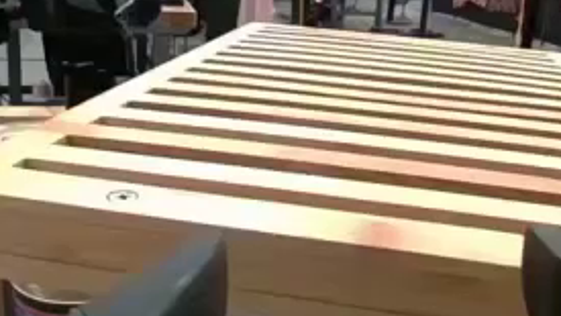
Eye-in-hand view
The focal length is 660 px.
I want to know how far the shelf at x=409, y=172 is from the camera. 0.228 meters
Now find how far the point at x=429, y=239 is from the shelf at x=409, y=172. 0.055 meters
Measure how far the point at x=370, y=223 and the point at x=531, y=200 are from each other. 0.065 meters
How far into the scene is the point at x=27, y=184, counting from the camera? 0.202 meters
